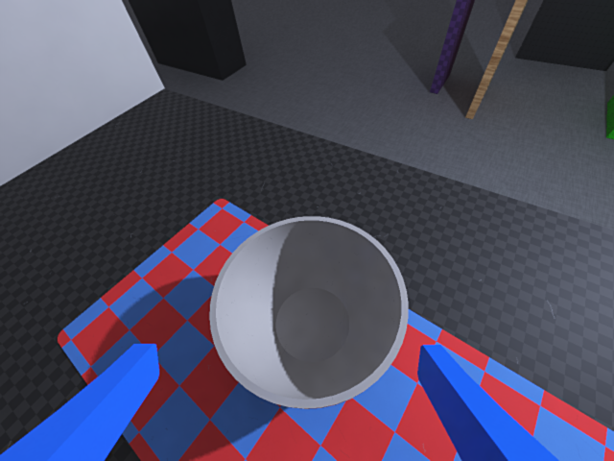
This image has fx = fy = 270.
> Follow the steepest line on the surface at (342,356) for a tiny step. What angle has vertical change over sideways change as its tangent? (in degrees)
44
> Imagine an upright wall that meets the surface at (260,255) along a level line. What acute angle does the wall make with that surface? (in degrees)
13
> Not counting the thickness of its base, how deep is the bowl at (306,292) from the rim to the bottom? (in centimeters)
6.4
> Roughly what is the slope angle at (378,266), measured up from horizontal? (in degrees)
81
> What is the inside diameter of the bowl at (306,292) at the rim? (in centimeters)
12.3
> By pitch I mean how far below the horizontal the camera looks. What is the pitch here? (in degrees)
54
